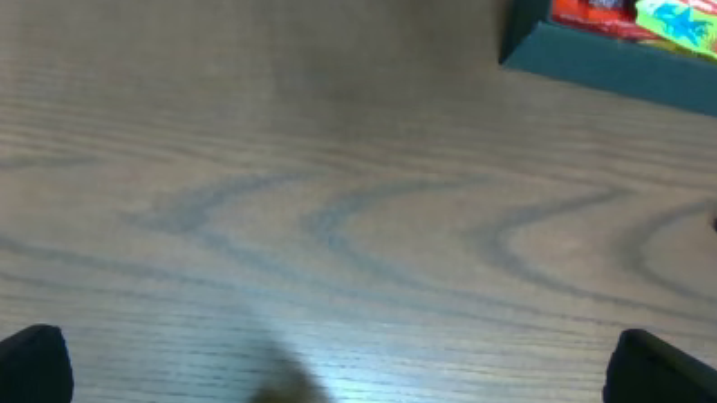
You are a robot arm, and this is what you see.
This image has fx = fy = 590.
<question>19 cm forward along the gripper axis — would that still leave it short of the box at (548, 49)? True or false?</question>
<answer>true</answer>
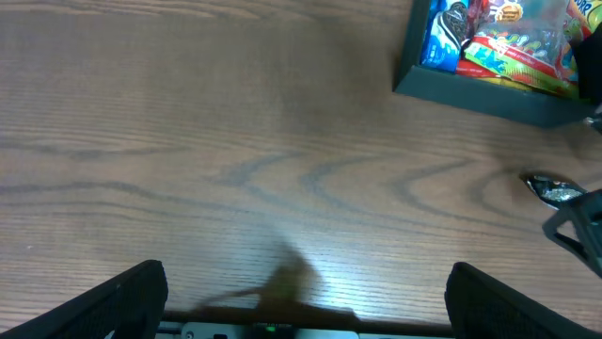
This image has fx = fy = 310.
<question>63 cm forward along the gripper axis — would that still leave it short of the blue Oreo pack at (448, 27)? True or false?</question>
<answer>false</answer>
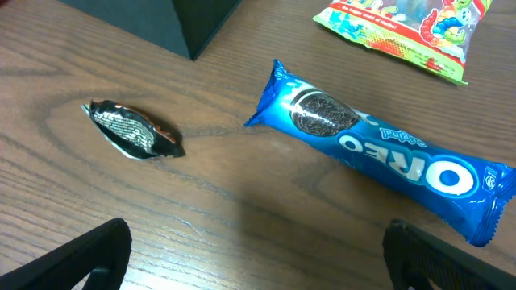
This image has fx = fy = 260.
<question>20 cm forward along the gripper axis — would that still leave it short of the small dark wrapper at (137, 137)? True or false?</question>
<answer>false</answer>
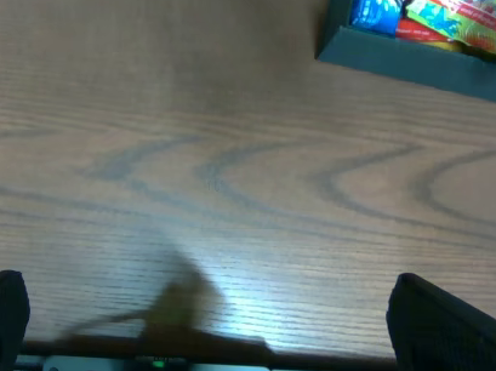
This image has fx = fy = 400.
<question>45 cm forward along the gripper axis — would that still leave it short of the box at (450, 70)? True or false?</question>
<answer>false</answer>
